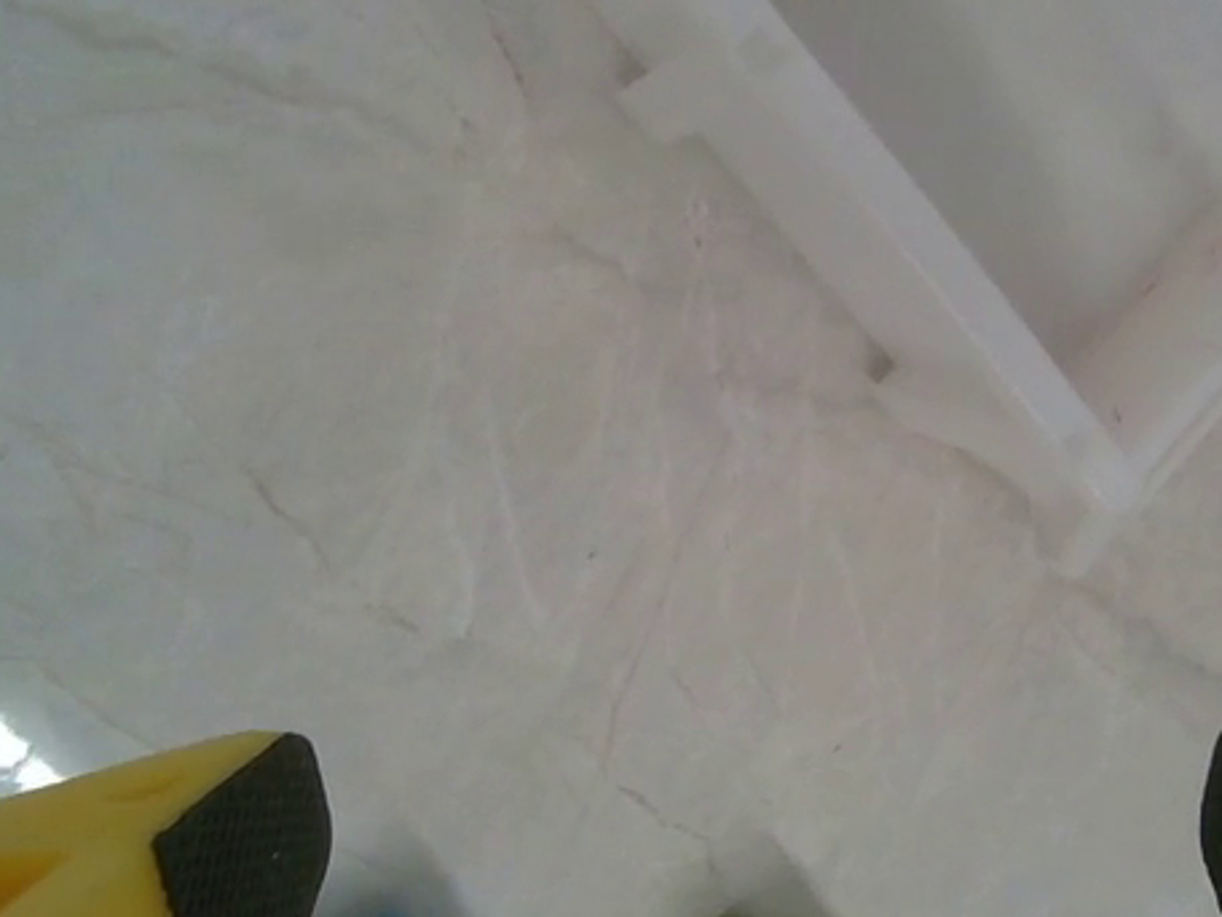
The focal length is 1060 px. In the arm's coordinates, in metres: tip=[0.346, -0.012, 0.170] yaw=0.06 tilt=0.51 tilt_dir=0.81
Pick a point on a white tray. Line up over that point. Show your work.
White tray: pixel (1067, 38)
Spot straight below the gripper: (498, 480)
Error right in the picture ~ 0.144 m
Error up in the picture ~ 0.103 m
Picture right, in the arm's axes = (cos(yaw), sin(yaw)) = (cos(0.06), sin(0.06)) = (0.998, 0.060)
Picture up, in the arm's axes = (-sin(yaw), cos(yaw)) = (-0.060, 0.998)
Move = error right * picture right + error up * picture up = 0.144 * (0.998, 0.060) + 0.103 * (-0.060, 0.998) = (0.138, 0.111) m
New position = tip + move = (0.346, -0.012) + (0.138, 0.111) = (0.484, 0.099) m
Length of the move = sqrt(0.138**2 + 0.111**2) = 0.177 m
Lined up before moving (within 0.02 m)? 0.177 >= 0.02, so no
